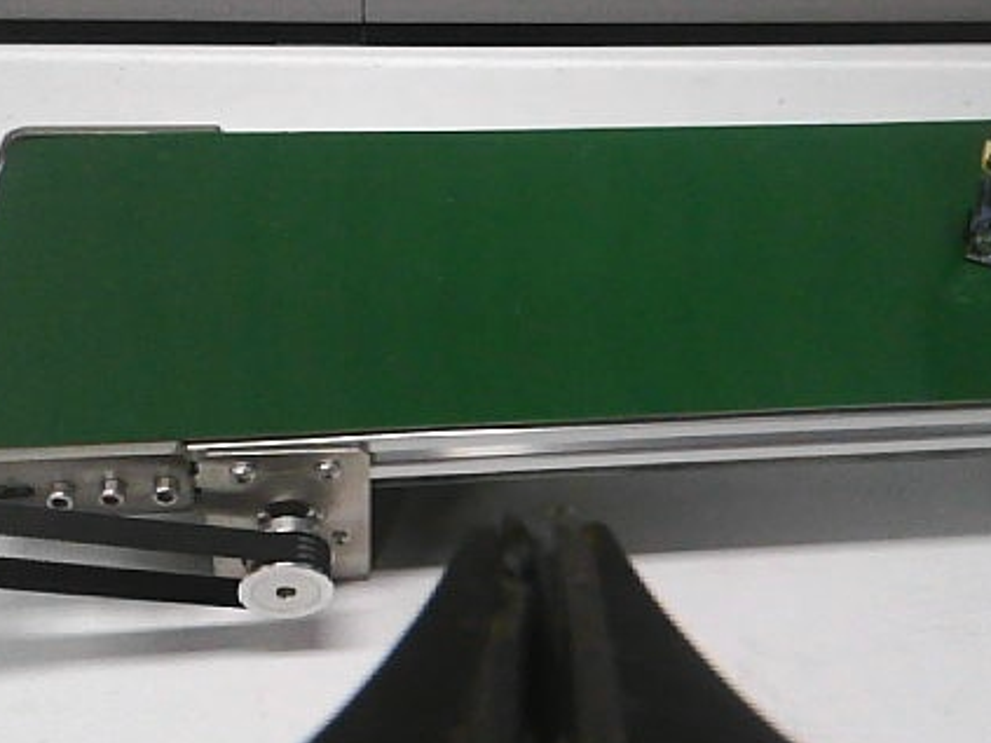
is the green conveyor belt at (169, 284) on the gripper's right side
Format: JSON
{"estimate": false}
depth of the green conveyor belt at (169, 284)
[millimeters] Format: JSON
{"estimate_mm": 380}
